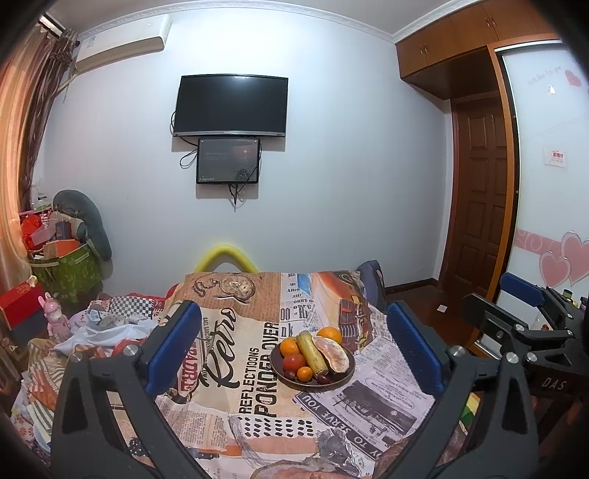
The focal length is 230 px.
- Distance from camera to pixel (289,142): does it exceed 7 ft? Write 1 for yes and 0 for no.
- 0
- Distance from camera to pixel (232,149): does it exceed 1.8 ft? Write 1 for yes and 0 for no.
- 1
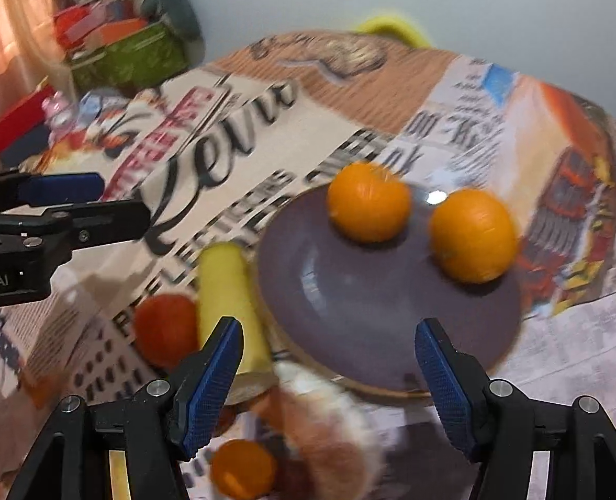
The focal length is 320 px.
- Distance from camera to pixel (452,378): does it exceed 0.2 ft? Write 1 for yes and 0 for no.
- 1
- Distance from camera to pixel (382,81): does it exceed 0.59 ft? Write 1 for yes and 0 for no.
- 1
